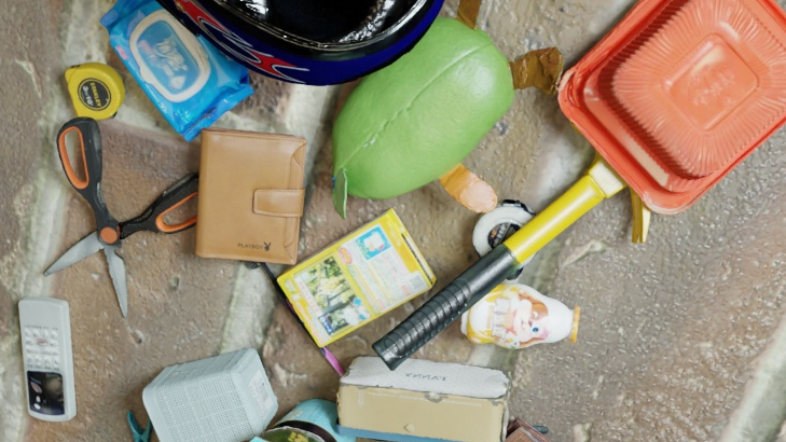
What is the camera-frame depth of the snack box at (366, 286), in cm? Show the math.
Edge pixels: (297, 315), (416, 245)
True span across the line of sight ≈ 14.0 cm
Span in pixels = sqrt((416 - 297)^2 + (315 - 245)^2) = 138 px
Focal length ≈ 990 px
Distance from the camera = focal length * true span / span in pixels = 990 * 14.0 / 138 = 100.4 cm
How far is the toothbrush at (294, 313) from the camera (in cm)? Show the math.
Edge pixels: (249, 261), (343, 373)
True span across the line of sight ≈ 15.5 cm
Span in pixels = sqrt((343 - 249)^2 + (373 - 261)^2) = 146 px
Distance from the camera = focal length * true span / span in pixels = 990 * 15.5 / 146 = 105.1 cm
